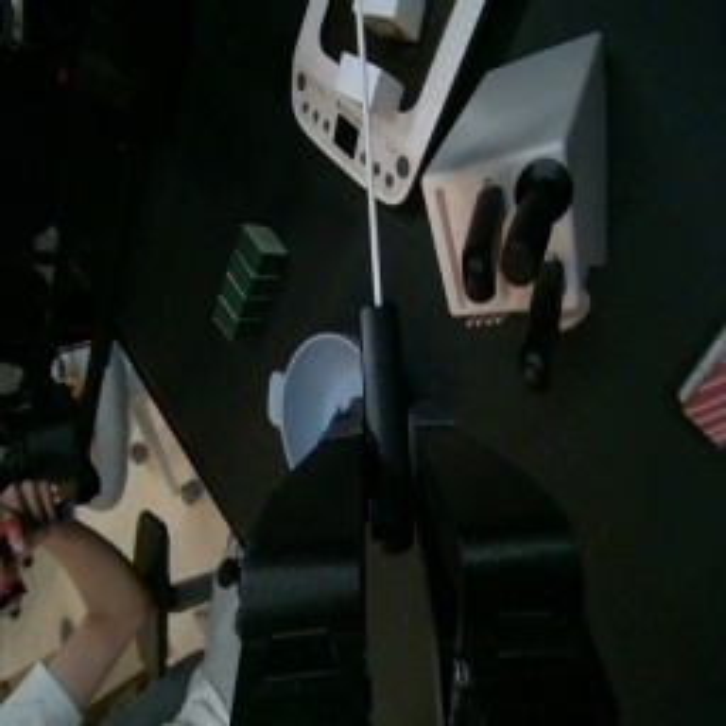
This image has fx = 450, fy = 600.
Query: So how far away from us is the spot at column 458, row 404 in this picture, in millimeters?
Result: 389 millimeters
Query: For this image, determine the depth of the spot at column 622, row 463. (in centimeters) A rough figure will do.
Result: 32 centimeters
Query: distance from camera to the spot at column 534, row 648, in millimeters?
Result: 68 millimeters
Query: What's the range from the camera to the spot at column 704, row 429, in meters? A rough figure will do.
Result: 0.28 meters
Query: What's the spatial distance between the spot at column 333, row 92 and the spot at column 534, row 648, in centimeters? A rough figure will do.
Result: 40 centimeters
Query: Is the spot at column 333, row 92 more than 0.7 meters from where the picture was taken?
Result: no
